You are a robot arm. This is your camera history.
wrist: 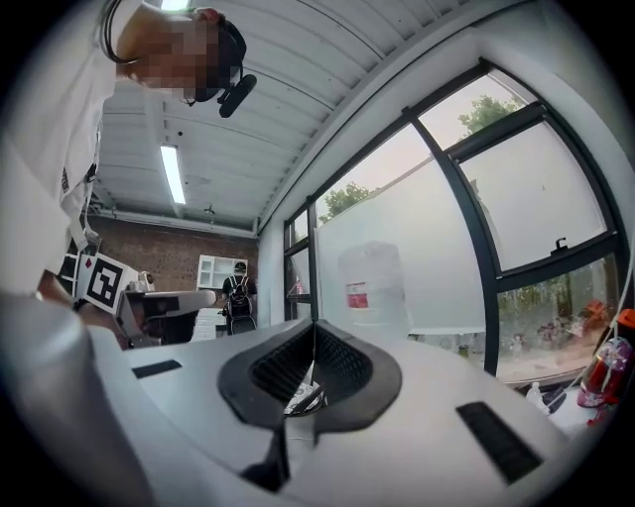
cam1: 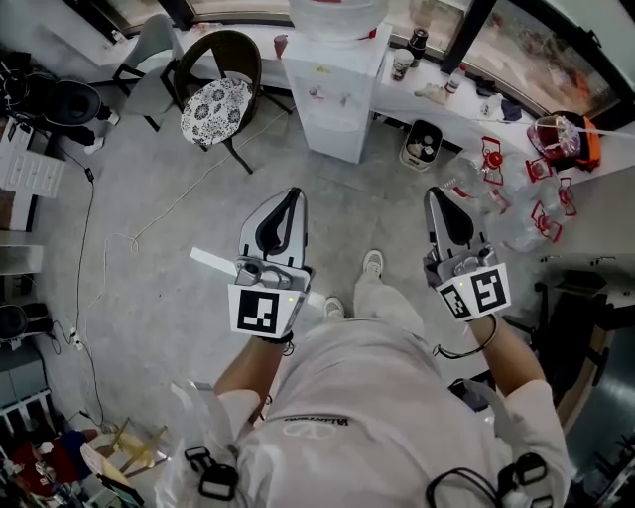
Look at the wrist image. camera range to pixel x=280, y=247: 2.76 meters.
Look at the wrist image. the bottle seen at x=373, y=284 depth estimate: 0.53 meters.
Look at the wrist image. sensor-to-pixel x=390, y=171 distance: 1.18 meters.
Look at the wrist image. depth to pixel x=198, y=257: 2.71 meters.
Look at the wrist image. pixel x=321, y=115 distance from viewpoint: 1.29 meters.
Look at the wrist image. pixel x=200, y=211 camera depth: 2.70 meters.
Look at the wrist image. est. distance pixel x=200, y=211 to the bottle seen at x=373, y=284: 3.62 meters.
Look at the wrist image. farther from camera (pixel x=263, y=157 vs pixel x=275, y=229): Pixel x=275, y=229.
